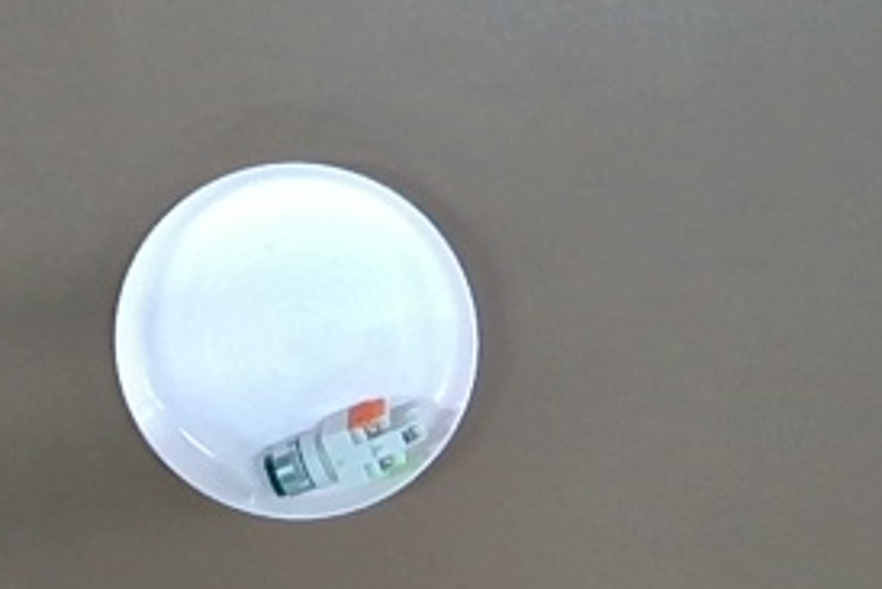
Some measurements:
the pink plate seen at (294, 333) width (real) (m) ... 0.19
